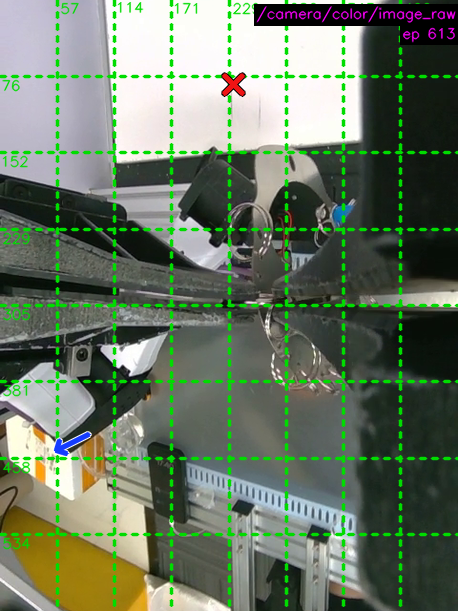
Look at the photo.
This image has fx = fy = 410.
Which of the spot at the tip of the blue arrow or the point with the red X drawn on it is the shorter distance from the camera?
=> The point with the red X drawn on it
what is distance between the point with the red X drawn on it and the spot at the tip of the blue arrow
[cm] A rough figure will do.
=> Around 102cm
